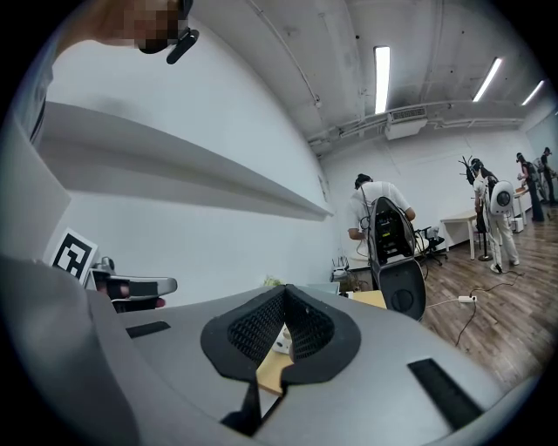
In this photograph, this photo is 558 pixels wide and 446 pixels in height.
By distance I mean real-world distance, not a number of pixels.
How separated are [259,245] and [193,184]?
479 mm

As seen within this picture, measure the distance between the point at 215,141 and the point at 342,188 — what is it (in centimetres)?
313.8

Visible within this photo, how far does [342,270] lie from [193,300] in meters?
2.263

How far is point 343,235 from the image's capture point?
297.1 cm

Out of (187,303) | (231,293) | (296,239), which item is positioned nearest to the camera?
(187,303)

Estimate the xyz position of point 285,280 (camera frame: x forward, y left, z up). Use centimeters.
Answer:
(93.8, -2.9, -43.8)

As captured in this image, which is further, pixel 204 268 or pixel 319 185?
pixel 319 185

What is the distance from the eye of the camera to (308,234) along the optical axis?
1571 millimetres

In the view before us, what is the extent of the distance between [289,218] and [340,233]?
2.253m

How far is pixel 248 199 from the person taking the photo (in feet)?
2.553

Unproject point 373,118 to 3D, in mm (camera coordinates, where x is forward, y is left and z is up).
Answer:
(2014, -1933, 2167)

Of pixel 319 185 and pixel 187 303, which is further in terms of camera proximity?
pixel 319 185

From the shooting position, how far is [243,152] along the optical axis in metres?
0.580

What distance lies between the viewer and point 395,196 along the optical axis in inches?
31.10

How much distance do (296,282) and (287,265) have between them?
0.717 feet

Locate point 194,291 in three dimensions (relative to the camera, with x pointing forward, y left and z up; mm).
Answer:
(392, 313, -252)

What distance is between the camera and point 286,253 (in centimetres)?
103.3

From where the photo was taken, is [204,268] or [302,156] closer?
[204,268]

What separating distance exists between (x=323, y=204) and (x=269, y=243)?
5.063 feet

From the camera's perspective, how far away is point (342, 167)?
117.95 inches

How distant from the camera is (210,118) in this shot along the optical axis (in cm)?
42.6

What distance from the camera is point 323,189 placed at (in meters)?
2.641

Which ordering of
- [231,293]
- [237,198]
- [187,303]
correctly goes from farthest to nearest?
[237,198]
[231,293]
[187,303]
